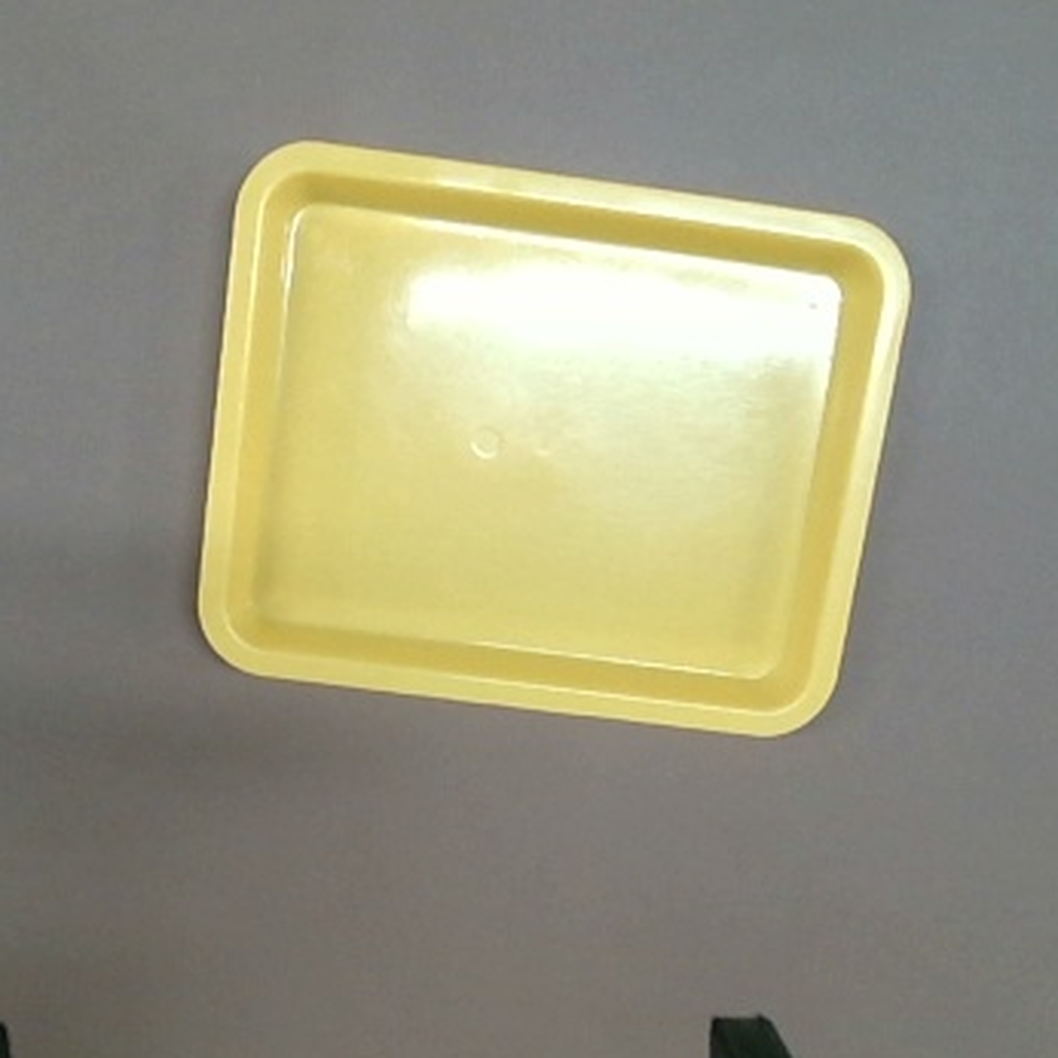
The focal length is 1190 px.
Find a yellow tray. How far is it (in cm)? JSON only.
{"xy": [554, 191], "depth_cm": 57.6}
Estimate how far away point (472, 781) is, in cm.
65.0
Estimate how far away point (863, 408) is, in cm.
59.0
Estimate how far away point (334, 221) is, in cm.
59.7
